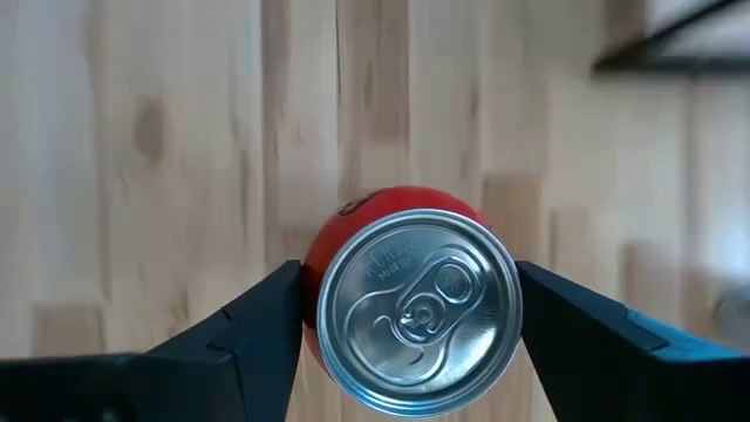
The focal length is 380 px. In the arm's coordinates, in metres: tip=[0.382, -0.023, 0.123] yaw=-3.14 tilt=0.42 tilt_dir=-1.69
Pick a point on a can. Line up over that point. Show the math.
Can: pixel (413, 287)
Going straight down, the gripper lands at: (419, 277)
Error right in the picture ≈ -0.004 m
Error up in the picture ≈ -0.001 m
Picture right, in the arm's axes = (cos(yaw), sin(yaw)) = (cos(-3.14), sin(-3.14)) = (-1.000, -0.002)
Picture up, in the arm's axes = (-sin(yaw), cos(yaw)) = (0.002, -1.000)
Move = error right · picture right + error up · picture up = -0.004 · (-1.000, -0.002) + (-0.001) · (0.002, -1.000) = (0.004, 0.001) m
Goal = tip + move = (0.382, -0.023) + (0.004, 0.001) = (0.386, -0.022) m
Length of the move = √(0.004² + 0.001²) = 0.004 m
Already lined up (within 0.02 m)? 0.004 < 0.02, so yes
